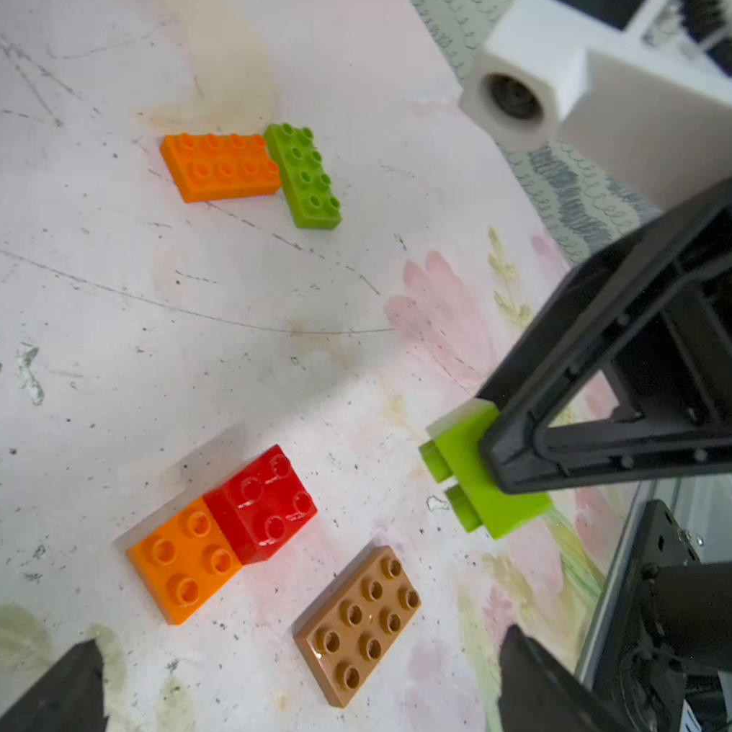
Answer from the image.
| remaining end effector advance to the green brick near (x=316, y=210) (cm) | 24 |
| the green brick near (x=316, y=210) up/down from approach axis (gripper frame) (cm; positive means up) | +5 |
